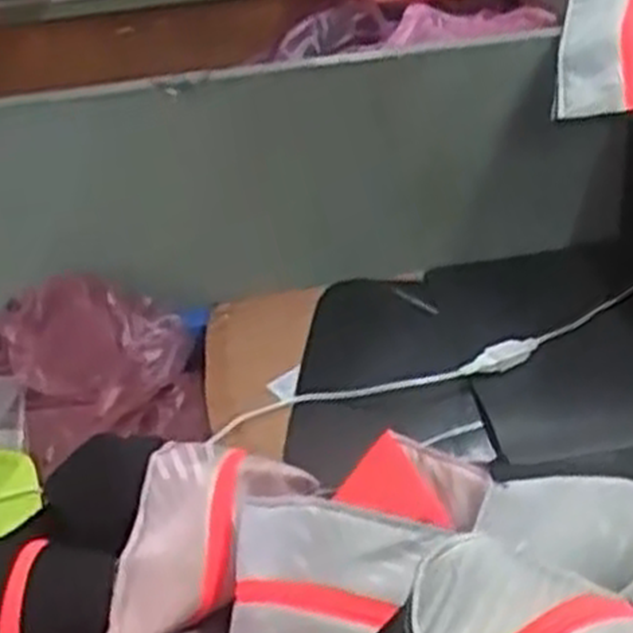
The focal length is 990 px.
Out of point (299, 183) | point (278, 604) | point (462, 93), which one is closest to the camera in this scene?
point (278, 604)

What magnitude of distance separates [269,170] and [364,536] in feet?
1.838

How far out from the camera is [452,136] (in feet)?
3.366

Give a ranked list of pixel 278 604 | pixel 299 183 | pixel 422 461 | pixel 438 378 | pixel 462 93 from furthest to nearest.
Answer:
1. pixel 299 183
2. pixel 462 93
3. pixel 438 378
4. pixel 422 461
5. pixel 278 604

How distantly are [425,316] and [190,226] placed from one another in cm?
32.9

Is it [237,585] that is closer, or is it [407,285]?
[237,585]

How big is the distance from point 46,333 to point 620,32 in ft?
1.972

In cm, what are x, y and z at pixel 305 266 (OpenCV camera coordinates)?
(-1.4, -6.4, 127.2)

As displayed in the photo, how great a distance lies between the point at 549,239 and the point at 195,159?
0.385 meters

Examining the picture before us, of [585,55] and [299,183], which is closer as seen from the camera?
[585,55]

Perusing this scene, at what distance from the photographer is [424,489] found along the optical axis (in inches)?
26.88

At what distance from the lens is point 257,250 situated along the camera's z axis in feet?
4.058

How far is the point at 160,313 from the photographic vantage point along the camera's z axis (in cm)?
97.8

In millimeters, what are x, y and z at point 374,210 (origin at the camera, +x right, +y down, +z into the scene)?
(67, -123, 1142)

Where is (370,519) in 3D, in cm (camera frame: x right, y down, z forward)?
(3.4, 12.9, 63.5)

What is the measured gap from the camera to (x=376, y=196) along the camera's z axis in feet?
3.737

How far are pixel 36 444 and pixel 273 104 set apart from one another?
0.403m

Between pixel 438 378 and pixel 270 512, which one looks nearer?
pixel 270 512

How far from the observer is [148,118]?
0.958 m

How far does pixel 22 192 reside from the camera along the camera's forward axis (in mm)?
1040

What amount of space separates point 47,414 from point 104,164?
267mm

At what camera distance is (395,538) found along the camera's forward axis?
2.052 feet

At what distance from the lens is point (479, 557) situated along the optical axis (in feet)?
1.589
